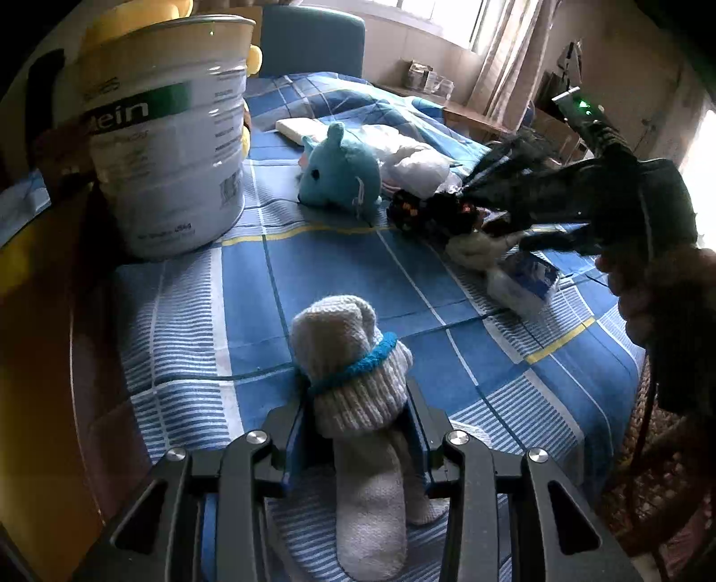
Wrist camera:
Please report how much more distance separates the camera from the spot at pixel (253, 119) than from the spot at pixel (373, 398).
roughly 346 mm

Let me know the depth of the spot at pixel (378, 91).
roughly 526 mm

What's the range from the camera to the spot at pixel (435, 301)?
roughly 187 mm

The spot at pixel (186, 171) — depth?
roughly 130 mm

Estimate the distance between the camera and the spot at pixel (237, 427).
roughly 108 mm

Between the spot at pixel (435, 301) and the spot at pixel (147, 253), how far is it?
roughly 215 mm

For this image, determine the depth of the spot at pixel (147, 253).
roughly 156 mm

